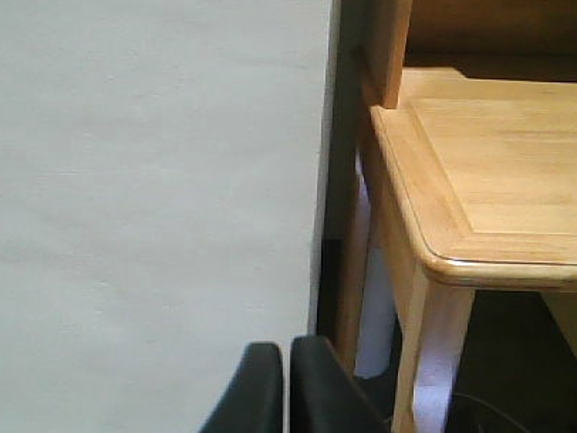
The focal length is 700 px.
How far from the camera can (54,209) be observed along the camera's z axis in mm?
821

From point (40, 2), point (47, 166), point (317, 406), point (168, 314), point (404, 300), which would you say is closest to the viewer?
point (317, 406)

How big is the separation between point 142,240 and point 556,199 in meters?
0.47

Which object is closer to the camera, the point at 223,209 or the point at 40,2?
the point at 40,2

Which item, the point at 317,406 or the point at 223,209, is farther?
the point at 223,209

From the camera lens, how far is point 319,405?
9.4cm

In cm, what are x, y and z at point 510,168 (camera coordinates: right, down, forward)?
(20.6, -4.5, 65.7)

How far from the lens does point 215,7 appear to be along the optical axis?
70.8cm

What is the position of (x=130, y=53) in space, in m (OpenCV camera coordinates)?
(-0.164, -0.169, 0.730)

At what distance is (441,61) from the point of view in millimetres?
925

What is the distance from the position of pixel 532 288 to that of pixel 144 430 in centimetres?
66.8

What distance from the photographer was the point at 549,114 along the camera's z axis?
2.545ft

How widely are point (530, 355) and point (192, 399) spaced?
87.5 cm

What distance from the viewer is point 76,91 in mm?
750

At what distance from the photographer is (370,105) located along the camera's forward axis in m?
0.80

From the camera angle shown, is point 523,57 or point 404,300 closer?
point 404,300

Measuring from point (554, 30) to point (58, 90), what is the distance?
0.64 metres

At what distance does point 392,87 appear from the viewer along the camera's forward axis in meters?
0.77

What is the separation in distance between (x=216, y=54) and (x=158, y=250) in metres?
0.26

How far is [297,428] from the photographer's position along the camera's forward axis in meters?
0.11

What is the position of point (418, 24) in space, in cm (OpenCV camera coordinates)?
(17.3, -25.5, 94.2)

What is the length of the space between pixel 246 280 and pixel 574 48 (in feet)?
1.78

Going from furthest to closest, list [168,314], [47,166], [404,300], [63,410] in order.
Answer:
1. [63,410]
2. [168,314]
3. [47,166]
4. [404,300]
